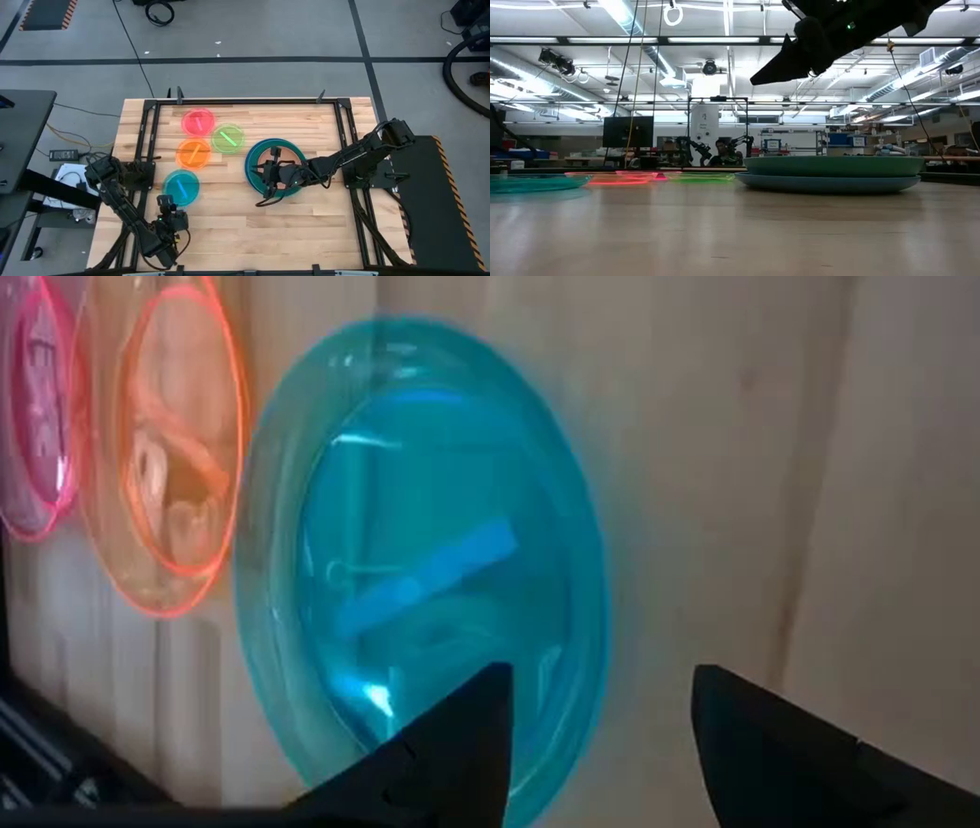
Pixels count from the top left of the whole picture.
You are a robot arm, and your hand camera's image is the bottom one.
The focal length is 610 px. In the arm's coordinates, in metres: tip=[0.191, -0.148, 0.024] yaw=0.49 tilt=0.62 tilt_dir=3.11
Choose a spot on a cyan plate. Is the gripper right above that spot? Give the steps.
Cyan plate: at (421, 566)
Where the gripper would land: (697, 659)
Error right in the image ≈ -0.090 m
Error up in the image ≈ 0.022 m
Image right, in the arm's axes = (cos(yaw), sin(yaw)) = (cos(0.49), sin(0.49)) = (0.882, 0.471)
Image up, in the arm's axes = (-sin(yaw), cos(yaw)) = (-0.471, 0.882)
Move = error right × image right + error up × image up = -0.090 × (0.882, 0.471) + 0.022 × (-0.471, 0.882) = (-0.090, -0.023) m
New position = tip + move = (0.191, -0.148) + (-0.090, -0.023) = (0.101, -0.171) m
Length of the move = √((-0.090)² + (-0.023)²) = 0.093 m
Lined up (within 0.02 m)? 0.093 ≥ 0.02, so no
